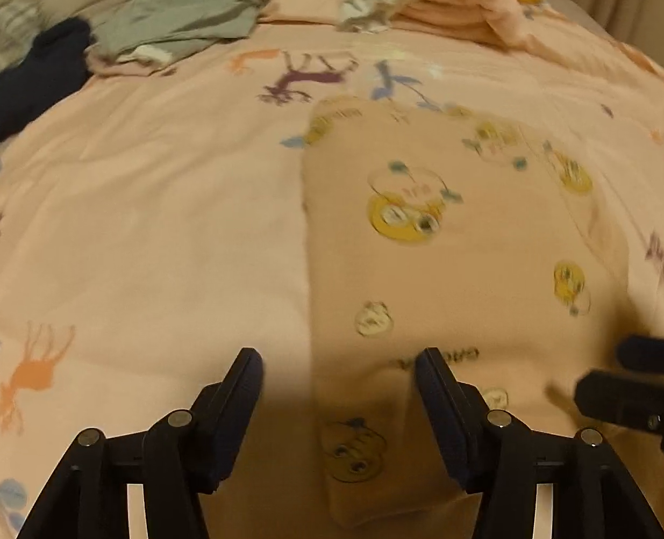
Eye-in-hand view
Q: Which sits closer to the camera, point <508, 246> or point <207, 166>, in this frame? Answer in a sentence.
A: Comparing how far point <508, 246> and point <207, 166> are from the camera, the nearer is point <508, 246>.
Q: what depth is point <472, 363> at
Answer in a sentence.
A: From the look of it, point <472, 363> is 0.116 metres from the camera.
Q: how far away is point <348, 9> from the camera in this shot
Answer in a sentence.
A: Along the camera's viewing axis, point <348, 9> is 0.386 metres out.
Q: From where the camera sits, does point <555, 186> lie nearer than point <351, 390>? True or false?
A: false
